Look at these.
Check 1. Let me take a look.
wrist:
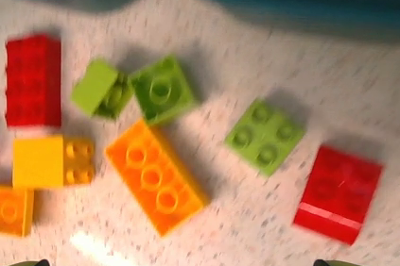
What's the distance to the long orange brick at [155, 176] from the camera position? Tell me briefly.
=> Its depth is about 0.216 m.
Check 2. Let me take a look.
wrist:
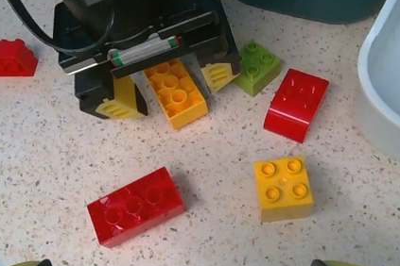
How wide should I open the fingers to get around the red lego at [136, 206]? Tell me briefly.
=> It's about 0.035 m across.
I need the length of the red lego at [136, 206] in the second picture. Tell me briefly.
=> I'd put the red lego at [136, 206] in the second picture at 0.063 m.
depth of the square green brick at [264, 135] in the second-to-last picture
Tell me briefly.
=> Its depth is about 0.197 m.
